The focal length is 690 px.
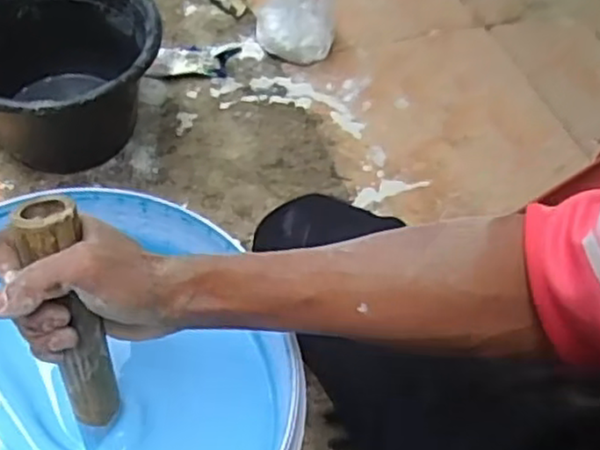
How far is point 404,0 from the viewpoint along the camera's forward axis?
1347mm

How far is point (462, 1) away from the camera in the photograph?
4.561ft

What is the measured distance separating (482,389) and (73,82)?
0.841 meters

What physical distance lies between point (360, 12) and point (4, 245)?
100.9 centimetres

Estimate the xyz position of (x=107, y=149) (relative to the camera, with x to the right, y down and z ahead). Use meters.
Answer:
(-0.299, -0.116, 1.045)

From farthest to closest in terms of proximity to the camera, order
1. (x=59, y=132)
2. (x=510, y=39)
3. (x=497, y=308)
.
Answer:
(x=510, y=39) > (x=59, y=132) > (x=497, y=308)

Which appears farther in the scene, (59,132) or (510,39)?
(510,39)

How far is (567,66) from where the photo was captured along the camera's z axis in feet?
4.261

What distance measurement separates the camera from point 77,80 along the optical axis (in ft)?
3.622

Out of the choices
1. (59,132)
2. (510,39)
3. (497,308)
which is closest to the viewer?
(497,308)

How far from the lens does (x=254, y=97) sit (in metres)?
1.132

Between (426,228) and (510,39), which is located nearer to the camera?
(426,228)

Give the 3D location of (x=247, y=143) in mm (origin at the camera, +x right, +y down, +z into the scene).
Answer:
(-86, -127, 1082)

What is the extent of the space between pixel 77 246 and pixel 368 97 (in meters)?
0.851

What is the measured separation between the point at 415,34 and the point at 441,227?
94.6cm

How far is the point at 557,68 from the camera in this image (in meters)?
1.291

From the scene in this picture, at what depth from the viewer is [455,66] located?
4.121 feet

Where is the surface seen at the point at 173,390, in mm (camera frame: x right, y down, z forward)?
(-96, 124, 509)

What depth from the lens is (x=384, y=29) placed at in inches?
50.30

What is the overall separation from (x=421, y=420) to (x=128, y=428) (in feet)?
0.716

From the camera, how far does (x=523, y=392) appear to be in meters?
0.540

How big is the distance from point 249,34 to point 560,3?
628mm
